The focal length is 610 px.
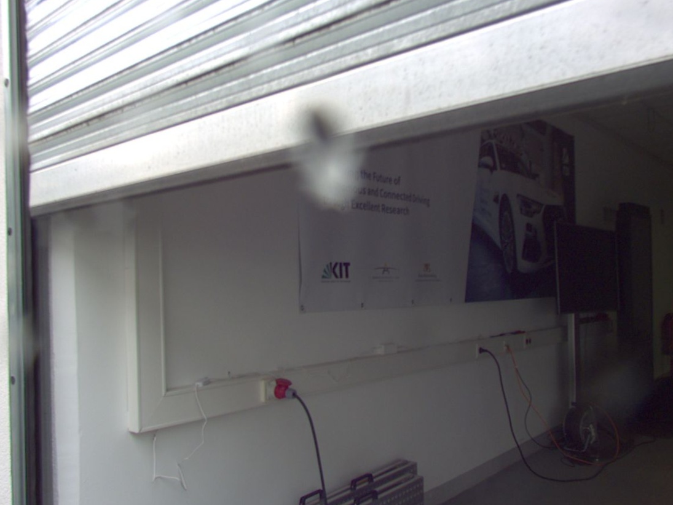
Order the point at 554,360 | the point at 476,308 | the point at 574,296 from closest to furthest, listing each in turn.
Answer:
1. the point at 476,308
2. the point at 554,360
3. the point at 574,296

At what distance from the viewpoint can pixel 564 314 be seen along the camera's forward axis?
571 centimetres

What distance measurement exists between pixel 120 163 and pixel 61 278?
698mm

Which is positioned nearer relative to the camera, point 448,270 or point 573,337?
point 448,270

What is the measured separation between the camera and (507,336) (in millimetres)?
4644

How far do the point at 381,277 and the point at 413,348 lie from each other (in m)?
0.51

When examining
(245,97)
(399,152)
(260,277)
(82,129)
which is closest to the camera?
(399,152)

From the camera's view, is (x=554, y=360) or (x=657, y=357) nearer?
(x=554, y=360)

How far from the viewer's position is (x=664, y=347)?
835 cm

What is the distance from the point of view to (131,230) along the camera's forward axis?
2237 mm

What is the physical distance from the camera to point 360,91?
1128 mm

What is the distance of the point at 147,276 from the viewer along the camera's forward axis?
2.10 meters

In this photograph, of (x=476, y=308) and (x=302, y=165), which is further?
(x=476, y=308)

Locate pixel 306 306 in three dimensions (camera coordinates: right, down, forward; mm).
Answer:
(-148, 257, 2973)

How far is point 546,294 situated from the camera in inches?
211

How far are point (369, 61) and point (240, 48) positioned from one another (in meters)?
0.33

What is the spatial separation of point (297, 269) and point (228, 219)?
1623 mm

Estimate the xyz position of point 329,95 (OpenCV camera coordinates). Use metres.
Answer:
(-0.02, -0.29, 1.19)

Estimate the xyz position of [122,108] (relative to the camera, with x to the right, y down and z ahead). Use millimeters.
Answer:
(-542, -354, 1525)

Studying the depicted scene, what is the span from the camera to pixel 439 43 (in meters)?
1.07

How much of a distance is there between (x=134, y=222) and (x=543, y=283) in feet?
13.5

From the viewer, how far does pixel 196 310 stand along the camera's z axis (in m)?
2.40

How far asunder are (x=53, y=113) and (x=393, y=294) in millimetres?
2139
